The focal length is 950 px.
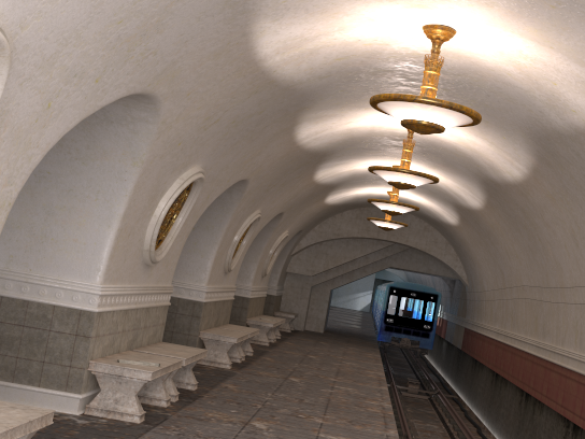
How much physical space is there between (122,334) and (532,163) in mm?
5507

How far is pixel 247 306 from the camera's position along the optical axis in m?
21.1

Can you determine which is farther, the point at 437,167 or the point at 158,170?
the point at 437,167

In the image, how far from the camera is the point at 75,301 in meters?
9.19

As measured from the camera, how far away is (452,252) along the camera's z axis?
27.3m

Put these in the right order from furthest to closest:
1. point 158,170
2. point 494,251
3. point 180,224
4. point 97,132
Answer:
point 494,251 → point 180,224 → point 158,170 → point 97,132

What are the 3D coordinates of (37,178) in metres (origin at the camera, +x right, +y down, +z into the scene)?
(-2.36, -0.38, 9.15)

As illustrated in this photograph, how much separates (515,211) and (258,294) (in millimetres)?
8727

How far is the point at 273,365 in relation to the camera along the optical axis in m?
16.9

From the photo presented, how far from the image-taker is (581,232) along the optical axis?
12.0m

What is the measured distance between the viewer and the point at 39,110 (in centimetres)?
617

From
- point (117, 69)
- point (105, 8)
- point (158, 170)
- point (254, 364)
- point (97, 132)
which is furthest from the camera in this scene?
point (254, 364)

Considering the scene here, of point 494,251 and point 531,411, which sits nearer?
point 531,411

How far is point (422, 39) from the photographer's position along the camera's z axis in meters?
8.87

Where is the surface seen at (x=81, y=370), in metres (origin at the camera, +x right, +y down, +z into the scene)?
(-1.97, 1.42, 9.14)

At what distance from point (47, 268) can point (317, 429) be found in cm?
340

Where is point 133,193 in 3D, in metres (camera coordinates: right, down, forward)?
(-1.48, -0.25, 9.17)

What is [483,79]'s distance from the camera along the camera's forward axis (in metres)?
9.77

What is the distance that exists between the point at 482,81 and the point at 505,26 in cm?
204

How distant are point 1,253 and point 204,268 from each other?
6065 millimetres

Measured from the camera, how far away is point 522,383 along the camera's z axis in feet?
56.0

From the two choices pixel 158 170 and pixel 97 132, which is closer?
pixel 97 132

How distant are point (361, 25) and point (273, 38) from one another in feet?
2.67
